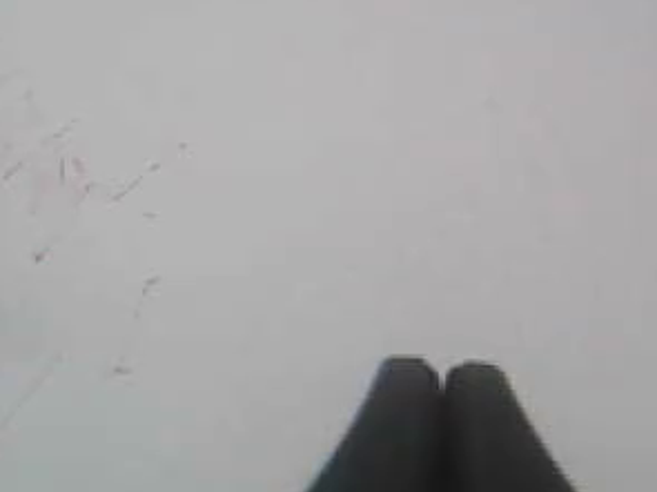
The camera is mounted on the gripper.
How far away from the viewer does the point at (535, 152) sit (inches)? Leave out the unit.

16.1

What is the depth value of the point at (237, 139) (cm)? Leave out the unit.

41.8

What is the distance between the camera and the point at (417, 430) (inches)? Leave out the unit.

3.8

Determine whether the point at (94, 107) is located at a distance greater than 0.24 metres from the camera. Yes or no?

yes

